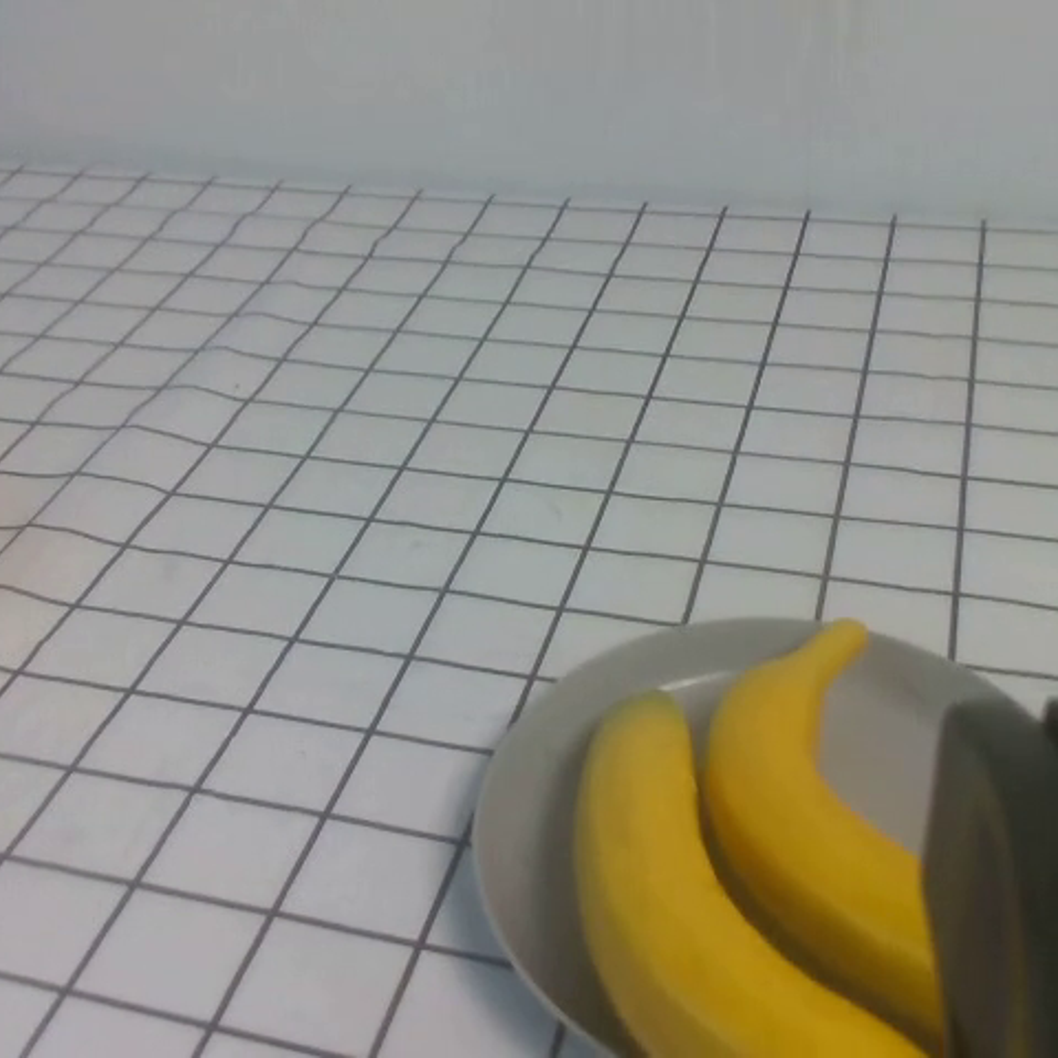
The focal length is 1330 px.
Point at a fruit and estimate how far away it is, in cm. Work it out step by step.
Location: (829, 880)
Edge pixels: (731, 867), (881, 832)
Size in the image = sqrt((881 - 731)**2 + (867 - 832)**2) = 154 px
Physical size ~ 4.4 cm
Depth = focal length * physical size / size in the image = 1330 * 4.4 / 154 = 38.0 cm
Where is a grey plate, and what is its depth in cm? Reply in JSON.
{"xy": [889, 704], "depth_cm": 47.4}
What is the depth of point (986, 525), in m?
0.565
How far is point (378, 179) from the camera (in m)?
0.902
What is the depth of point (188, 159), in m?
0.937
